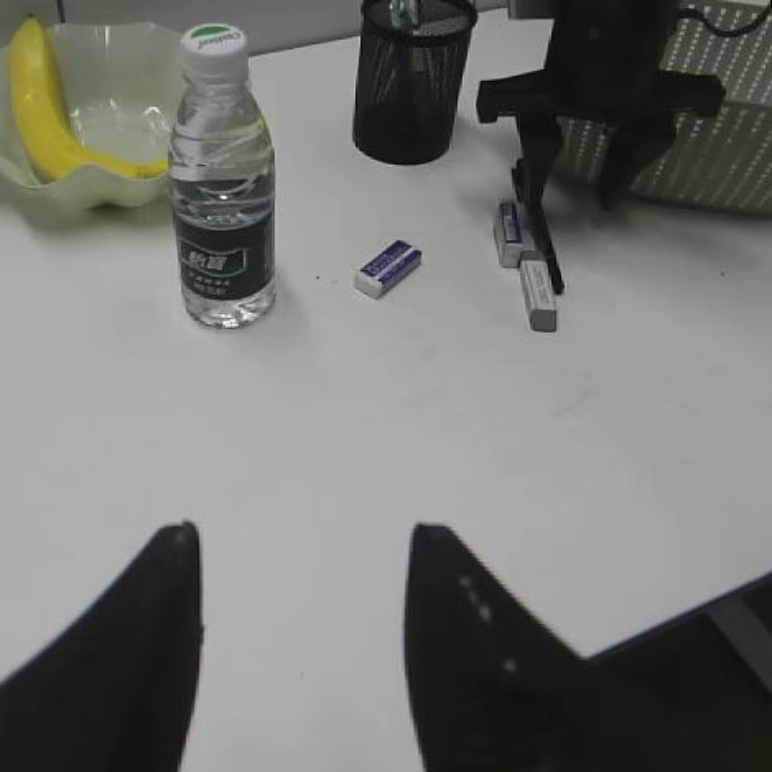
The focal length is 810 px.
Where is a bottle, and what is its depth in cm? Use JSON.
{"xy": [221, 172], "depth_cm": 41.1}
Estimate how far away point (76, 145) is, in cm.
55.8
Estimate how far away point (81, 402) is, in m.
0.45
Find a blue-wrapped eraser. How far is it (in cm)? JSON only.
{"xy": [400, 259], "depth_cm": 51.9}
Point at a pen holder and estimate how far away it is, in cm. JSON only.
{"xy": [410, 69], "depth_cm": 56.2}
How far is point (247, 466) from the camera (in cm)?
42.4
